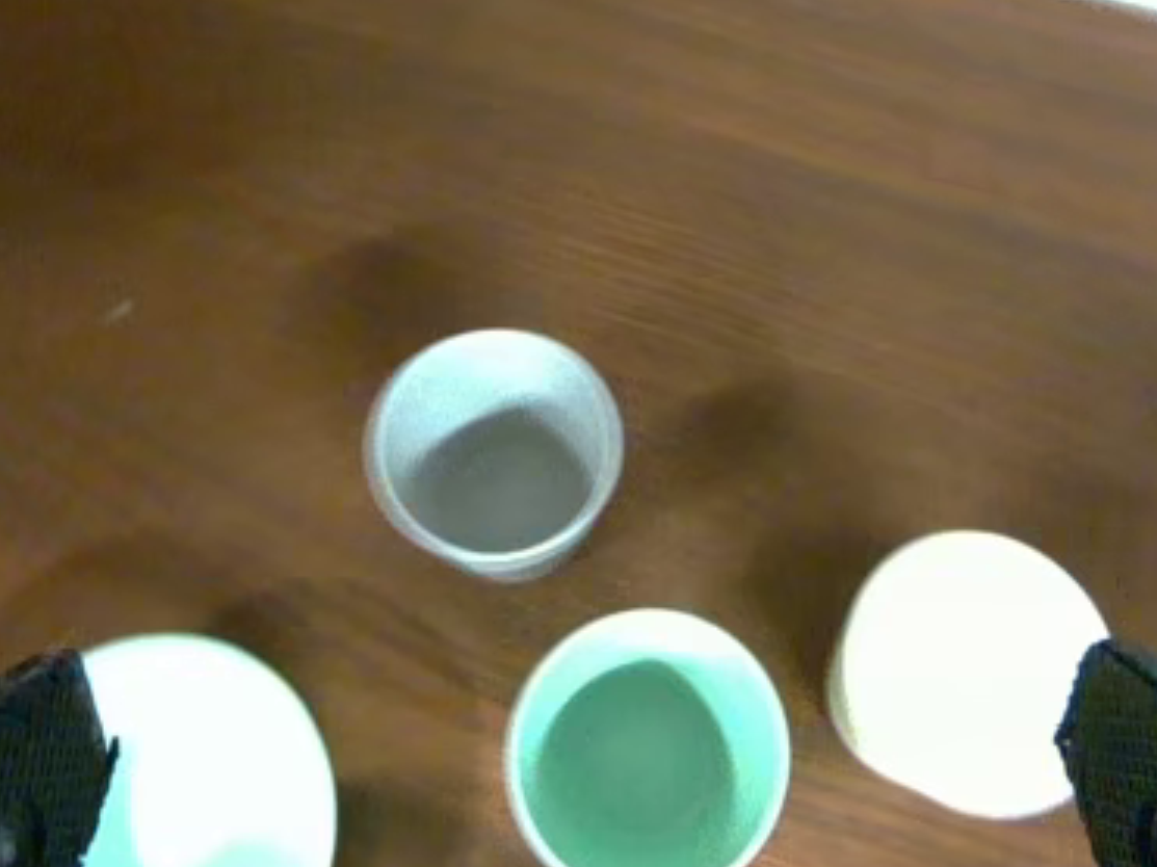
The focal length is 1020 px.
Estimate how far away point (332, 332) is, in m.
0.437
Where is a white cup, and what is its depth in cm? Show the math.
Position in the image: (971, 631)
Edge pixels: (936, 798), (992, 536)
Span in the image = √((992 − 936)² + (798 − 536)²) = 268 px
Actual span ≈ 7.7 cm
Depth = focal length × actual span / span in the image = 1020 × 7.7 / 268 = 29.3 cm
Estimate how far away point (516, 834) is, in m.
0.351
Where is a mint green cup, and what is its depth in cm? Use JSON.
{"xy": [643, 750], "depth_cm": 35.6}
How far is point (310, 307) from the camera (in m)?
0.442
